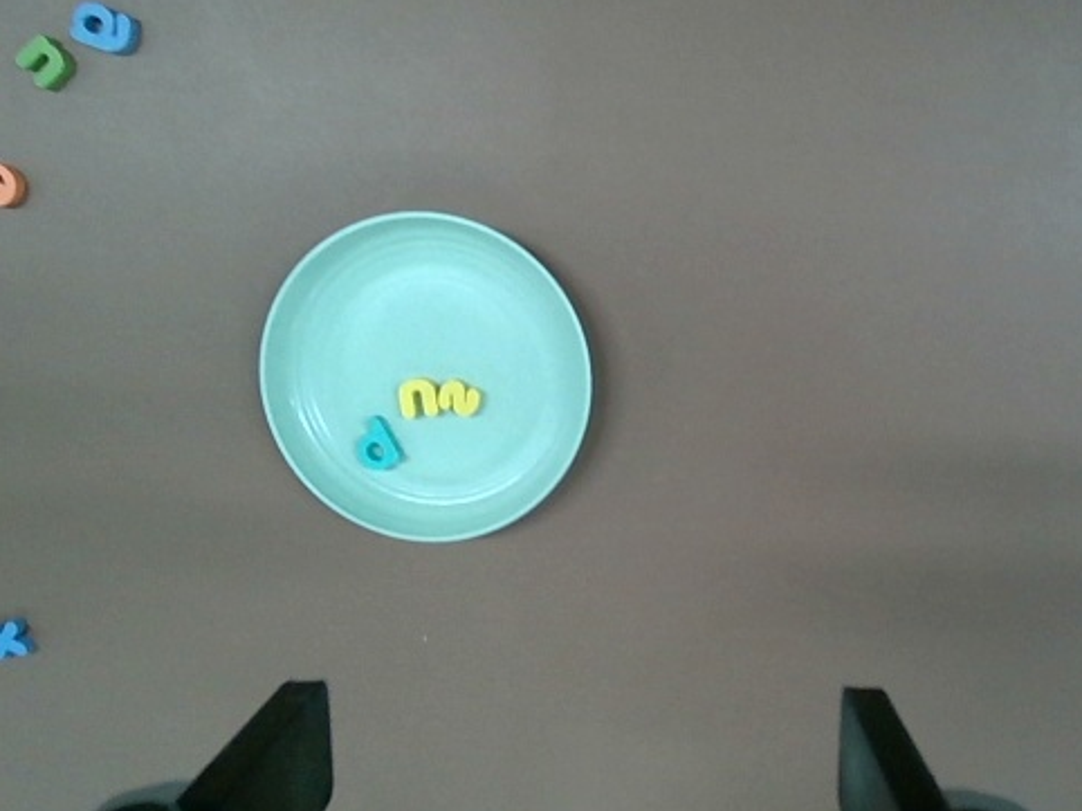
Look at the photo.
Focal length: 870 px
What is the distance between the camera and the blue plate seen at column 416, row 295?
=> The camera is separated from the blue plate seen at column 416, row 295 by 526 millimetres.
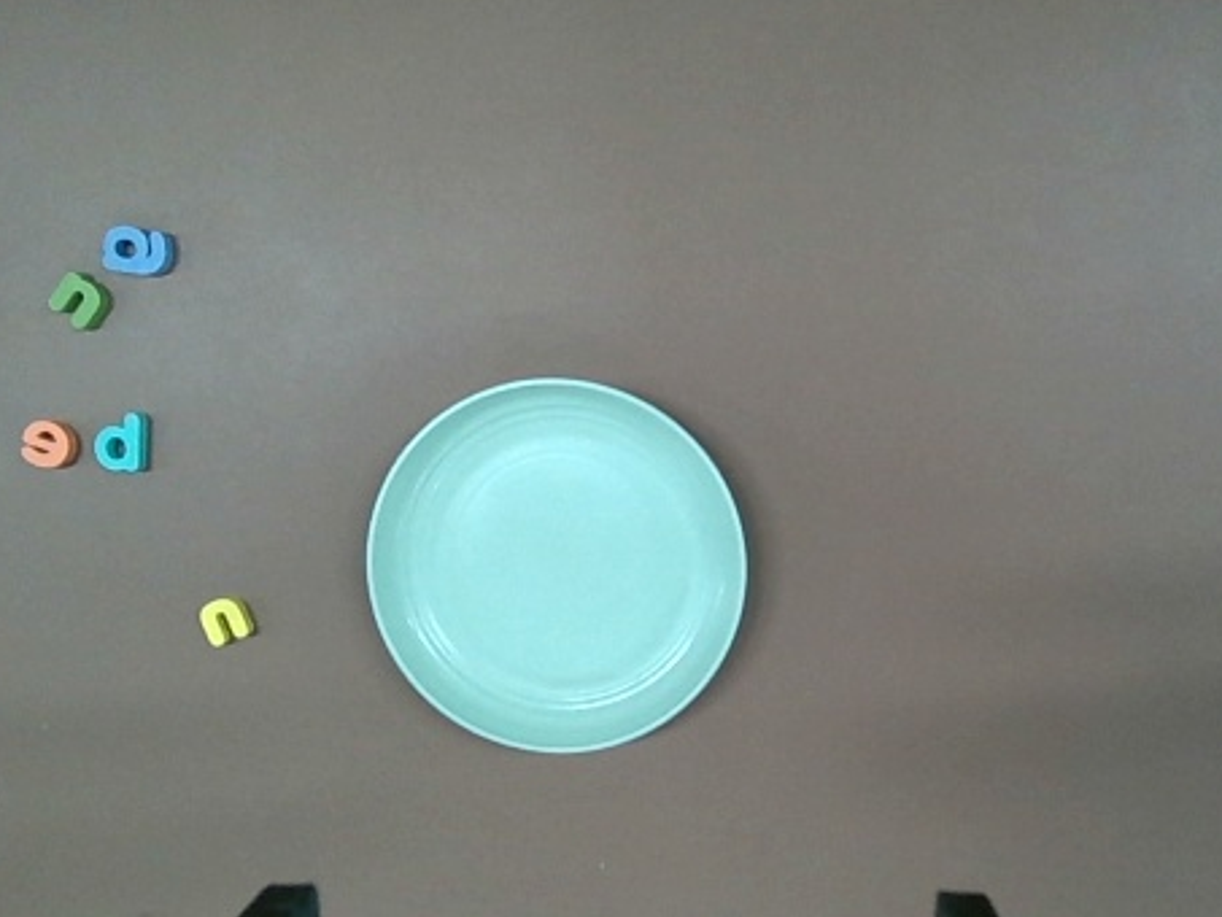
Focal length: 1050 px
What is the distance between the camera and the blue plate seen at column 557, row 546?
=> The camera is separated from the blue plate seen at column 557, row 546 by 563 millimetres.
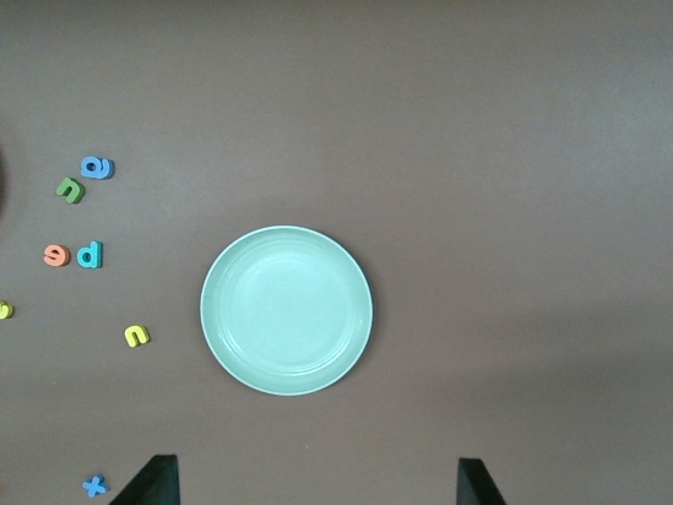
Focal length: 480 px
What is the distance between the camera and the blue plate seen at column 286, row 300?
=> The camera is separated from the blue plate seen at column 286, row 300 by 564 millimetres.
